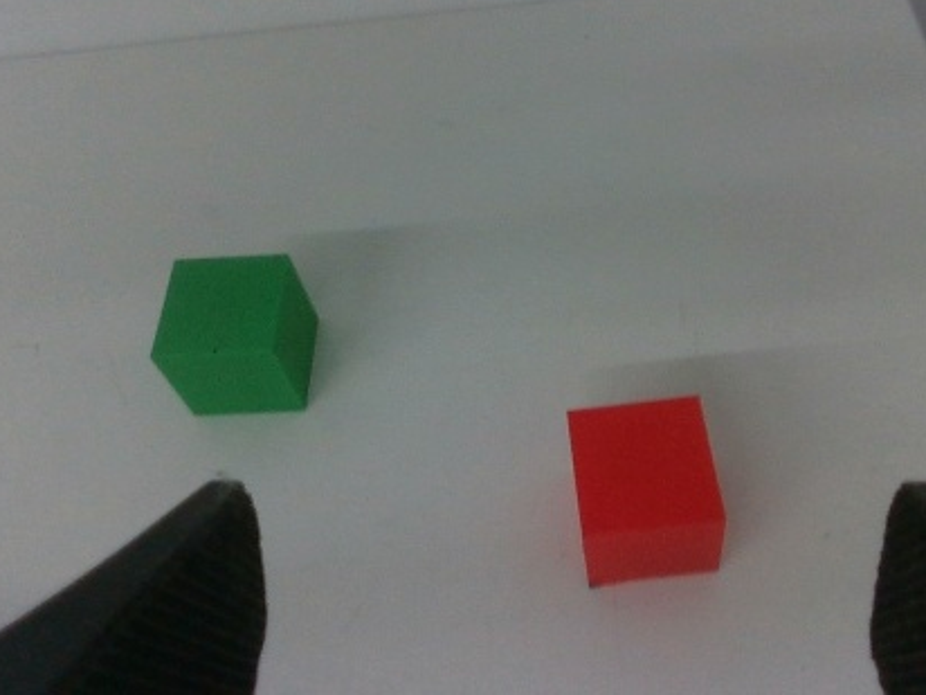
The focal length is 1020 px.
**Question:** Give the lateral move that would center the gripper on the green cube at (x=234, y=338). I need it in mm.
**Answer:** Left: 120mm

**Question:** With respect to the gripper, is the red cube at (x=650, y=495) located on the left or on the right?
**Answer:** Right

**Question:** Along the approach axis, how far is the green cube at (x=234, y=338) ahead of the jaws in mm?
**Answer:** Approximately 278mm

**Question:** What is the depth gap between the gripper fingertips and the red cube at (x=650, y=495), along the approach direction only in mm?
**Answer:** Approximately 206mm

